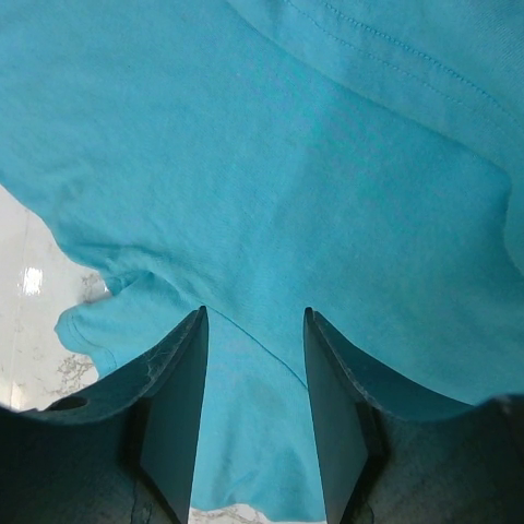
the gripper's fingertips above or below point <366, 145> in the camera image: below
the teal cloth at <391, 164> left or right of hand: right
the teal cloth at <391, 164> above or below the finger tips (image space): above
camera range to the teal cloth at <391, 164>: 15 cm
